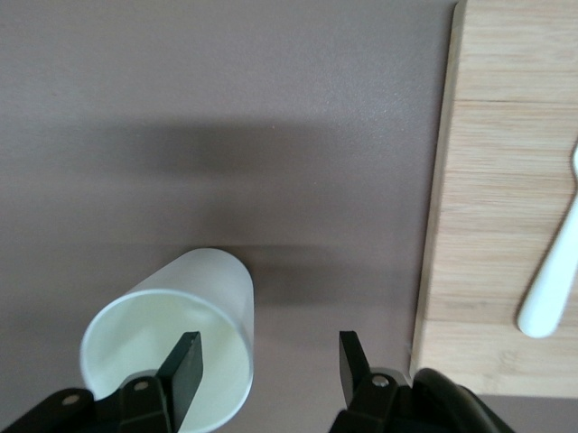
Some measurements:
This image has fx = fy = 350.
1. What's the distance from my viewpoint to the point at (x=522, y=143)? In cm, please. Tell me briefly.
Measured from the camera, the point at (x=522, y=143) is 18.8cm away.
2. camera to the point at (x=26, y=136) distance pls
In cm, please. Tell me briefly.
The estimated depth of the point at (x=26, y=136) from the camera is 20.7cm.
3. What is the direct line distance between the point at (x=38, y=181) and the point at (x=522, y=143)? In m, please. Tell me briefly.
Between the point at (x=38, y=181) and the point at (x=522, y=143), the distance is 0.284m.
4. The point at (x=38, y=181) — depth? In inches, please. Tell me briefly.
The depth of the point at (x=38, y=181) is 8.4in.
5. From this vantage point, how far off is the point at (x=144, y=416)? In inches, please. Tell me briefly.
The z-distance from the camera to the point at (x=144, y=416) is 3.6in.
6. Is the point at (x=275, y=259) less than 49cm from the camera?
Yes
